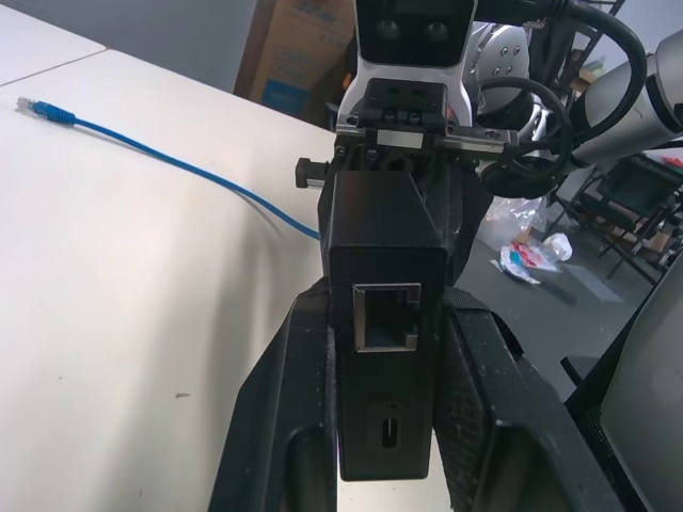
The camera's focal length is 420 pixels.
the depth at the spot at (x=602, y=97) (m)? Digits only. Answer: 0.287
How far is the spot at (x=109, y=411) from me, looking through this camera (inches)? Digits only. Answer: 7.0
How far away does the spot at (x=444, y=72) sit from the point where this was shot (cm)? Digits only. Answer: 17.1
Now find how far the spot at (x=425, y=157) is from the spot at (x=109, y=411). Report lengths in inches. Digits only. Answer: 6.6
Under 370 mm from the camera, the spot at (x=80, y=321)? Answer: yep
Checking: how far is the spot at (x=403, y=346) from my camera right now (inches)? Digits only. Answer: 3.1
